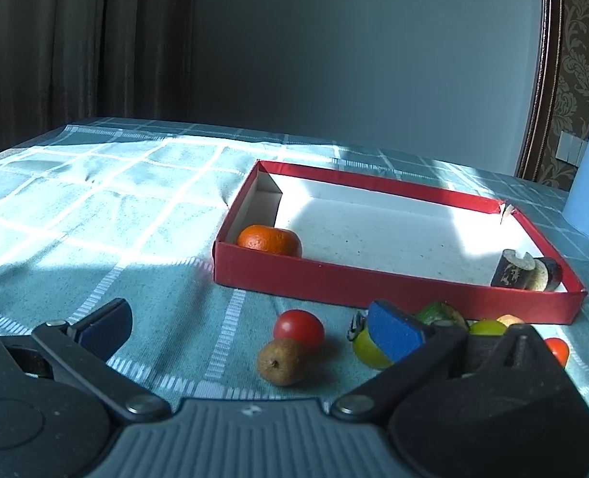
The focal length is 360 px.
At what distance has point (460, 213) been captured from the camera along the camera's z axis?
398mm

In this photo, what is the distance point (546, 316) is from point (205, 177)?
1.251ft

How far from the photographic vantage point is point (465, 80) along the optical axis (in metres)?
1.00

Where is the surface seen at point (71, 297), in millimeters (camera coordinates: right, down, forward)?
(-140, 40, 195)

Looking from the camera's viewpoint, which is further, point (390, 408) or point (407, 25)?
point (407, 25)

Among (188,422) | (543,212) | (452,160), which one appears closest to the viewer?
(188,422)

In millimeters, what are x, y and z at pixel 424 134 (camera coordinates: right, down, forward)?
(444, -341, 1122)

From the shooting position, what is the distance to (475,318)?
0.24 metres

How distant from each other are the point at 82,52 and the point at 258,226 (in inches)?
32.06

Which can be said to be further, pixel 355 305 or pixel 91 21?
pixel 91 21

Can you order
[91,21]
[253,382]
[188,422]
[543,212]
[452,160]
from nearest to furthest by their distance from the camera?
1. [188,422]
2. [253,382]
3. [543,212]
4. [91,21]
5. [452,160]

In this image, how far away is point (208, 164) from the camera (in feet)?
1.46

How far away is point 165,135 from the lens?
0.53 meters

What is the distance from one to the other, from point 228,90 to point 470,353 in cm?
131.2

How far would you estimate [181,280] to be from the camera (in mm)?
232

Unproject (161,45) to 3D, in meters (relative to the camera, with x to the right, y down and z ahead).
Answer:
(-0.448, -0.667, 1.051)

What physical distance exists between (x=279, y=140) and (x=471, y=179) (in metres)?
0.36

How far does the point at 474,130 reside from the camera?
1.06 m

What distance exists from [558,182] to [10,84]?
5.301 ft

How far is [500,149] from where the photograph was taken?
1.06 meters

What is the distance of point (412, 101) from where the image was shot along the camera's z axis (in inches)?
42.76

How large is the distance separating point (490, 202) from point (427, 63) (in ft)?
2.74

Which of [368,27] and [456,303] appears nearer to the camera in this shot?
[456,303]
